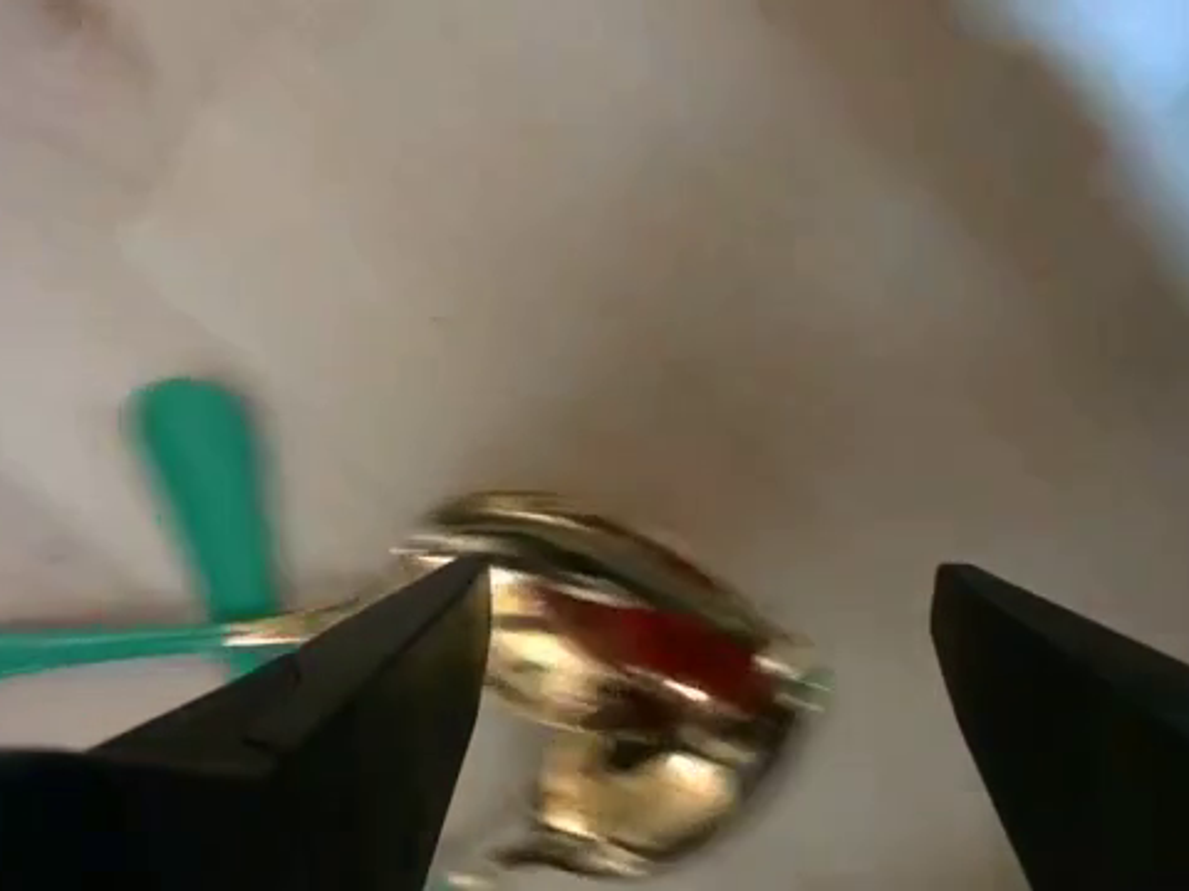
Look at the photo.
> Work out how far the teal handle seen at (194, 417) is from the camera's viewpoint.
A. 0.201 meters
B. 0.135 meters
B
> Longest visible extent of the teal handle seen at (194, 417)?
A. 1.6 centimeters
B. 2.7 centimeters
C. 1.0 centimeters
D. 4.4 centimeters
D
